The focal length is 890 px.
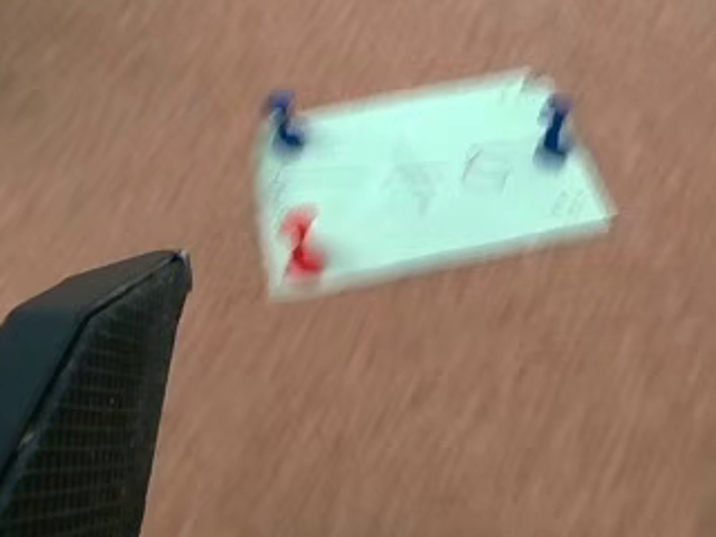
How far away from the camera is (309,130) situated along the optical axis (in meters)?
0.212

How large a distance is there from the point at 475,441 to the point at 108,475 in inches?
3.79

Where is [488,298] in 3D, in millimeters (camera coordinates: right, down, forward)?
(27, 6, 182)

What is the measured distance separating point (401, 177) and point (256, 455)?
72 millimetres

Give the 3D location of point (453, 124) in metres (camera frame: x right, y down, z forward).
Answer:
(0.023, -0.035, 0.211)

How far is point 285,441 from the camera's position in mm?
167

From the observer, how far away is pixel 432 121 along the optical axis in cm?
21.2

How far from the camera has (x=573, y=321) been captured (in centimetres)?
17.8

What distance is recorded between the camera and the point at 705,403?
166 millimetres

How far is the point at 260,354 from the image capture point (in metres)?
0.178

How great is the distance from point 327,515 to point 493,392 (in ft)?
0.127

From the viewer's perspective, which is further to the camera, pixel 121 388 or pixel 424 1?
pixel 424 1

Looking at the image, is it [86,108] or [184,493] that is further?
[86,108]

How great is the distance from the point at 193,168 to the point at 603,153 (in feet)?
0.317

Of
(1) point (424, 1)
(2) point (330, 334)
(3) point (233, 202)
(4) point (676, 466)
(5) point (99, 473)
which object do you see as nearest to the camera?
(5) point (99, 473)

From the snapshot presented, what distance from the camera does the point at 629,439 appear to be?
163 mm

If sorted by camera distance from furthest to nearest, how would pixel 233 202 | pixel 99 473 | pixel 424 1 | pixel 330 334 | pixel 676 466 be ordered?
pixel 424 1
pixel 233 202
pixel 330 334
pixel 676 466
pixel 99 473

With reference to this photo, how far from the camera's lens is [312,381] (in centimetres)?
17.4

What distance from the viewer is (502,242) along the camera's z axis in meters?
0.191

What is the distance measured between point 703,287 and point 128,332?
0.441ft

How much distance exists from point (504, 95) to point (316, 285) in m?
0.071

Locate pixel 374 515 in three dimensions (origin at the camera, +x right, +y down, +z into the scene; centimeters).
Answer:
(0.3, 4.3, 15.8)

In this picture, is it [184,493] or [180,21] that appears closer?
[184,493]
